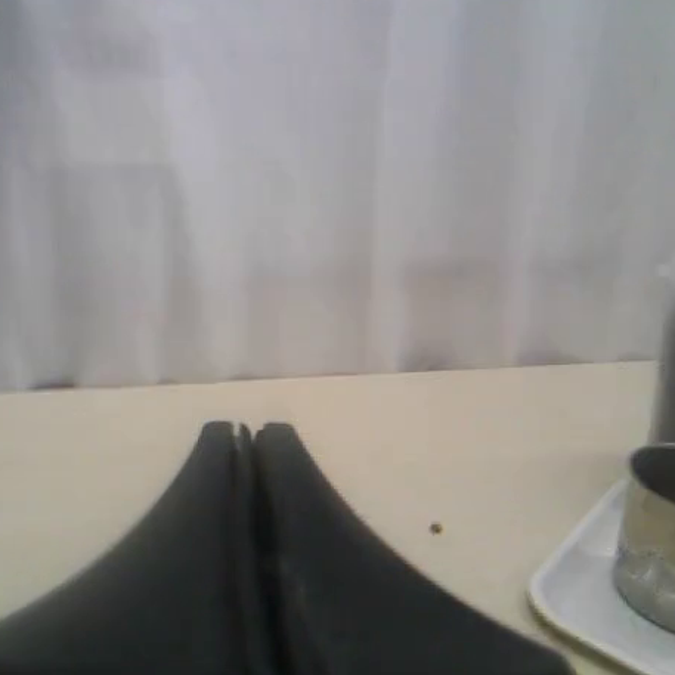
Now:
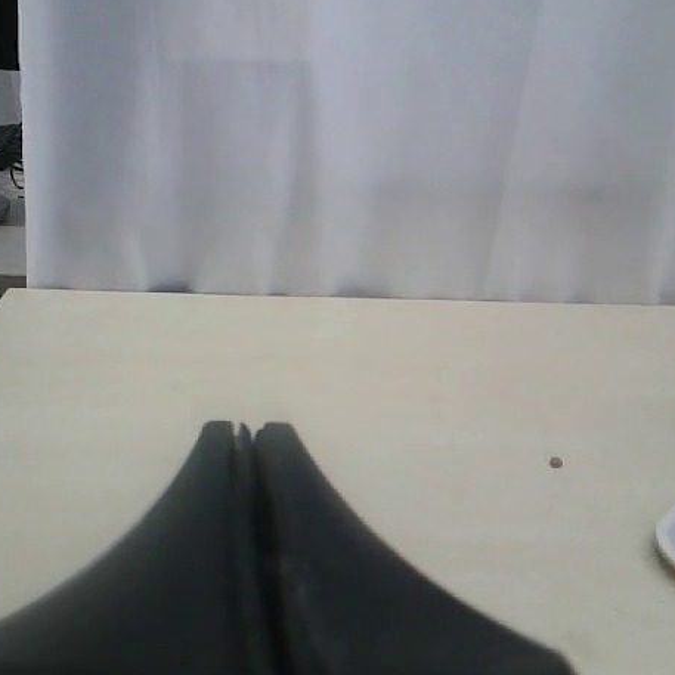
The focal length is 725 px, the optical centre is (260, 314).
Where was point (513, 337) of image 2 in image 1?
[392, 408]
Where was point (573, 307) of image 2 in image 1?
[445, 374]
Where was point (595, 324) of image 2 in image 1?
[466, 388]
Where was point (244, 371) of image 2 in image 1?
[131, 467]
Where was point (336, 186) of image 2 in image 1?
[212, 275]
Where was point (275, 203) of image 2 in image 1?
[154, 294]
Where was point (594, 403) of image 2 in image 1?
[468, 467]
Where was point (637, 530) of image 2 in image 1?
[512, 589]
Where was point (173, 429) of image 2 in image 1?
[56, 536]
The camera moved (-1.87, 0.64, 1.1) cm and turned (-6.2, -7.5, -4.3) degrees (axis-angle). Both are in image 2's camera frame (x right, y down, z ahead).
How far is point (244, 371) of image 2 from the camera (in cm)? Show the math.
Same point in image 1: (131, 467)
Lens distortion: small
Without the rotation = (131, 467) rotated by (6.2, 7.5, 4.3) degrees = (221, 379)
Shift in x = 221 − 244 = -23 px
Pixels from centre = 221 − 260 = -39 px
Depth = (focal length × move right − pixels from centre × move ahead) / shift = (725 × (-1.87) − (-39) × 1.1) / (-23) = (-1355.75 − (-42.9)) / (-23) = -1312.85 / (-23) = 57.1 cm
